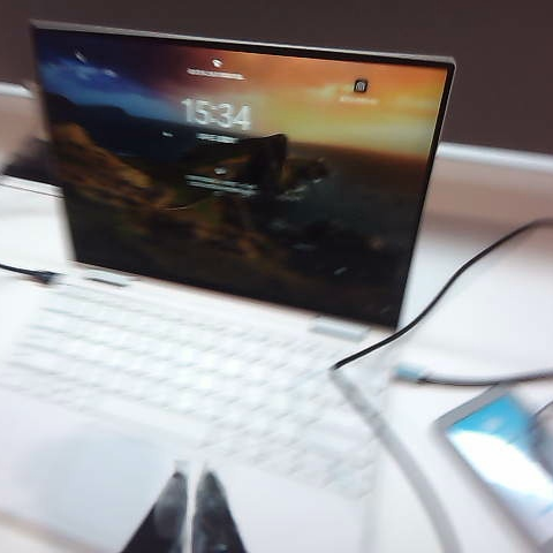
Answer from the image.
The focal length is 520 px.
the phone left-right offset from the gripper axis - 18.6 cm to the right
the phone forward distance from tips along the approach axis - 15.8 cm
